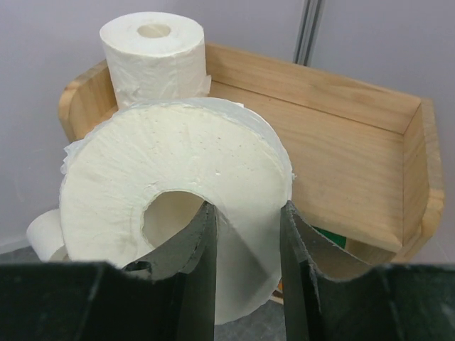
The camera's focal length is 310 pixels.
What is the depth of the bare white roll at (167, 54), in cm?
32.6
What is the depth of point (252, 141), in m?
0.123
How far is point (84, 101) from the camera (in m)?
0.347
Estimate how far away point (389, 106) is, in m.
0.398
